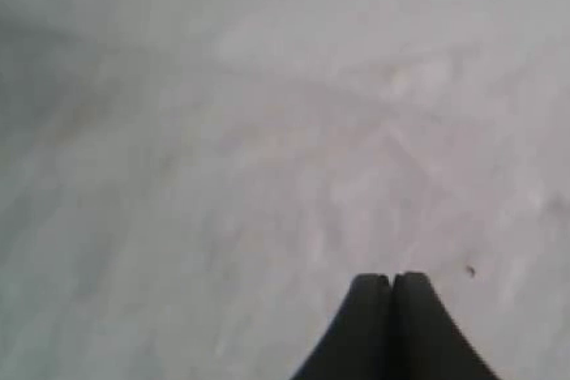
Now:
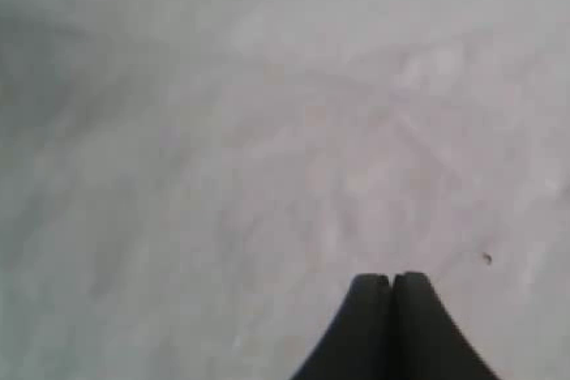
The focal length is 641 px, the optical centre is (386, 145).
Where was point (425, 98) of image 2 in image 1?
[413, 110]
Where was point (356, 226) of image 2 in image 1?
[341, 236]
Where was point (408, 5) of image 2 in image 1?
[399, 18]
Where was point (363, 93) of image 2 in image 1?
[351, 104]
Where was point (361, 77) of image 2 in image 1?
[350, 88]
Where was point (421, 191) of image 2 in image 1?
[407, 202]
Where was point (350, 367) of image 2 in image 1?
on the gripper
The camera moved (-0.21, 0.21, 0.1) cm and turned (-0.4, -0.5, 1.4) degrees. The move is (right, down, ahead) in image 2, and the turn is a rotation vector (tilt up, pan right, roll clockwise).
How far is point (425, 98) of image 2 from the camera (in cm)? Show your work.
In image 1: (413, 110)
Lens distortion: small
Corrected for the turn = (413, 110) rotated by (0.4, 0.5, -1.4) degrees = (418, 105)
Disparity in x = 418 - 425 = -7 px, too small to triangulate
Depth: about 20.1 cm
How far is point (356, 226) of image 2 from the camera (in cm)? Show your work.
In image 1: (341, 236)
Lens distortion: small
Corrected for the turn = (341, 236) rotated by (0.4, 0.5, -1.4) degrees = (349, 232)
Disparity in x = 349 - 356 = -7 px, too small to triangulate
Depth: about 20.0 cm
